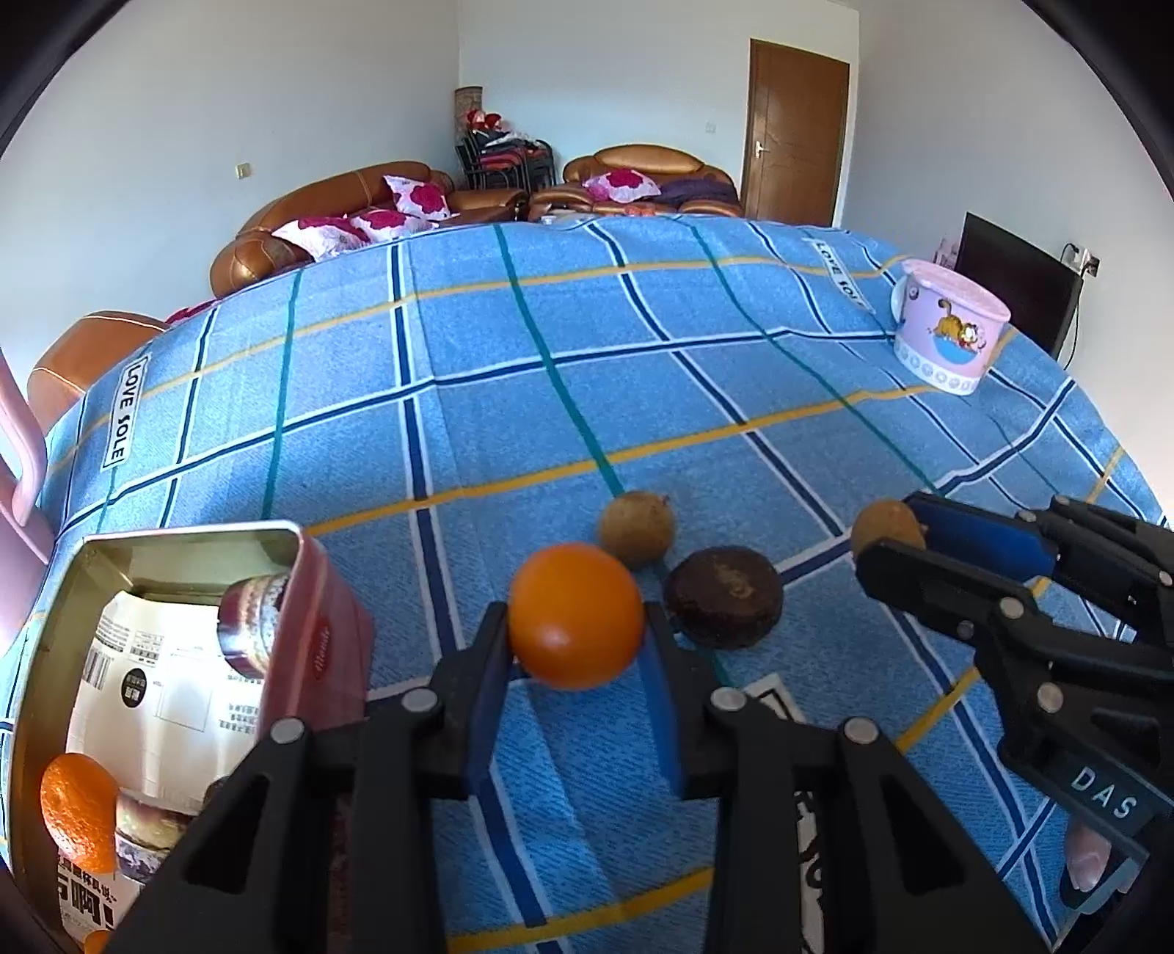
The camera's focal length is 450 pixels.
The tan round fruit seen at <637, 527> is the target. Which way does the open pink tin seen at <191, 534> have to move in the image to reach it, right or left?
Right
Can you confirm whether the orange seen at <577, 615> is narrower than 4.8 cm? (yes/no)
Yes
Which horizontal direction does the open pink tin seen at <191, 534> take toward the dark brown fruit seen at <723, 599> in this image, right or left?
Right
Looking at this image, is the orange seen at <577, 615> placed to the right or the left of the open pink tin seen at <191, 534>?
Right
